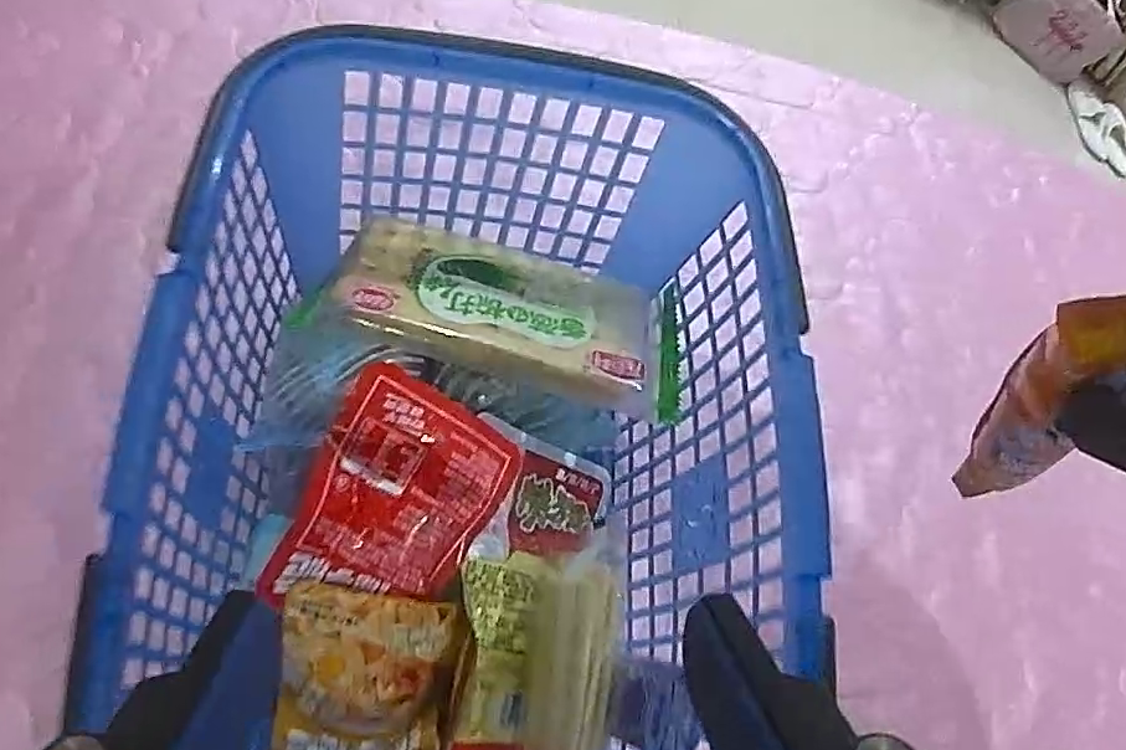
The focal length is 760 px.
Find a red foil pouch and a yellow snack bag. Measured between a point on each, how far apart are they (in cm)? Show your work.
Red foil pouch: at (396, 496), depth: about 24.1 cm
Yellow snack bag: at (359, 688), depth: about 23.8 cm
Gap across the image: about 6.6 cm
Depth gap = 24.1 - 23.8 = 0.3 cm
Straight-line distance = sqrt(gap across the image^2 + depth gap^2) = sqrt(6.6^2 + 0.3^2) = 6.6 cm
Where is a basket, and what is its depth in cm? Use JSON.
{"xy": [762, 465], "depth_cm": 20.5}
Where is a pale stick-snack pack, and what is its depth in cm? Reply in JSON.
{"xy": [564, 663], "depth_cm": 23.1}
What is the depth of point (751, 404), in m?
0.216
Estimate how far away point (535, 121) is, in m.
0.248
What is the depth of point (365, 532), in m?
0.240
